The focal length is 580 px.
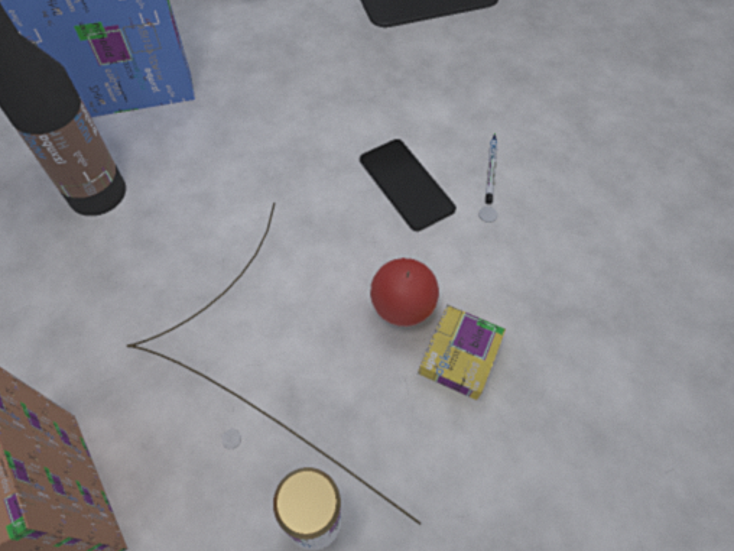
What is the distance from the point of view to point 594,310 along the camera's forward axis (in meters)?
0.683

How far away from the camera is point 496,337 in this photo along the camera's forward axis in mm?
633

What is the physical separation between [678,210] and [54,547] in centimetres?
77.1

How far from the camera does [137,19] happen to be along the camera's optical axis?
2.276 feet

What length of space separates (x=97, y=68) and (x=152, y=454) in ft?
1.630

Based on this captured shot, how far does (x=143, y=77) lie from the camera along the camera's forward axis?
0.766 meters

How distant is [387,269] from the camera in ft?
2.049

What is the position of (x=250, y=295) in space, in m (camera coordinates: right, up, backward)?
(-0.138, -0.024, -0.675)

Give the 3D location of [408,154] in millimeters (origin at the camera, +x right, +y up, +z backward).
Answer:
(55, 163, -777)

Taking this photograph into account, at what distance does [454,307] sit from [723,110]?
52.7 cm

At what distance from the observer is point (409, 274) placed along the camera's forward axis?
0.616 meters

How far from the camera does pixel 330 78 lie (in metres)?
0.852

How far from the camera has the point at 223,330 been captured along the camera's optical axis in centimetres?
65.2

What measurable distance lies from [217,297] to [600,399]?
1.447 ft

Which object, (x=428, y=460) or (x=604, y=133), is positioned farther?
(x=604, y=133)

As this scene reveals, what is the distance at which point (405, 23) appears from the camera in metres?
0.912

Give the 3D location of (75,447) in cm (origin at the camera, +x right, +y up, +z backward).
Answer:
(-28.2, -16.7, -54.6)

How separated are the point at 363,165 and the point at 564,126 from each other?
0.292m

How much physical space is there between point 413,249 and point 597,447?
29.6 cm
